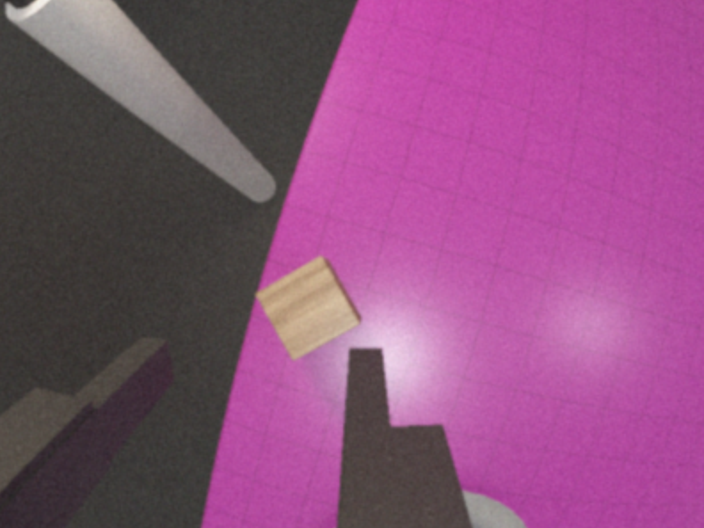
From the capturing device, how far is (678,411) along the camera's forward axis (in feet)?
0.772

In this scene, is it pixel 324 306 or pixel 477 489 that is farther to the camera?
pixel 477 489

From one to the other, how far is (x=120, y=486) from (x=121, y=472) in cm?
6.6

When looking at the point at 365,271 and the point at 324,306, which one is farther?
the point at 365,271

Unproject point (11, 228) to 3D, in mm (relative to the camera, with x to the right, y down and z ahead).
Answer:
(-1339, -121, 1259)

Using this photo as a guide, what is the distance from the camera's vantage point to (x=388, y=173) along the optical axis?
254 mm

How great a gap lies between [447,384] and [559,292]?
0.093m

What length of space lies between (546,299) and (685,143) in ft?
0.591

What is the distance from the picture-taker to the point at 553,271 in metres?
0.246

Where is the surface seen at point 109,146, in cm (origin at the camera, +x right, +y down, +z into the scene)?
(-84.9, -39.7, 124.8)

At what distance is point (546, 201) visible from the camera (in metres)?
0.249

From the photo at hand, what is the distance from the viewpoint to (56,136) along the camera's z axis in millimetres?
1266

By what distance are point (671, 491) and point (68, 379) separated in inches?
63.75

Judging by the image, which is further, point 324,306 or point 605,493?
point 605,493

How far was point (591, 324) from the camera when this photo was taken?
0.798ft

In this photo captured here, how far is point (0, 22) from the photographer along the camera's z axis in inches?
52.47

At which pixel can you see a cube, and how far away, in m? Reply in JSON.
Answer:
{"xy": [310, 308], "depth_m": 0.212}

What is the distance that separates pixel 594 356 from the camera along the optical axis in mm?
242
